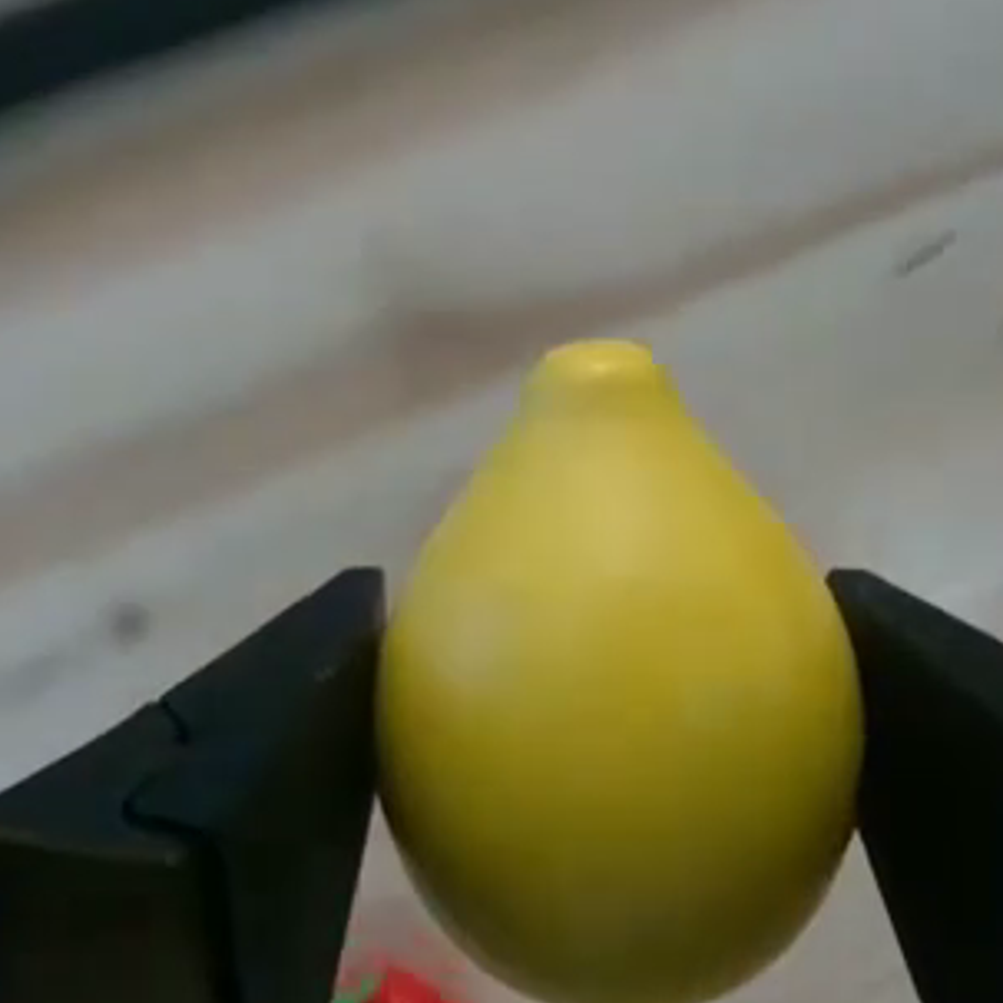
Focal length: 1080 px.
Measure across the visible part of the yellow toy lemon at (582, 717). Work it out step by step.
Actual span ~ 4.2 cm
Edges: (405, 857), (800, 546)
Span in the image = sqrt((800 - 405)**2 + (857 - 546)**2) = 503 px
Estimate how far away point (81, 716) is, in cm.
22.3
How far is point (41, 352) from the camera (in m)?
0.231
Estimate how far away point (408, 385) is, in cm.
23.7
